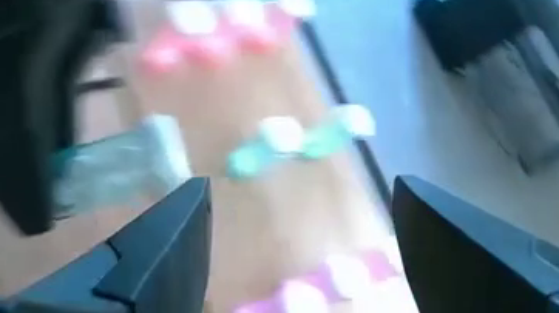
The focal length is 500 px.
fingertip distance (the white cap at (281, 133)) (cm): 22.6
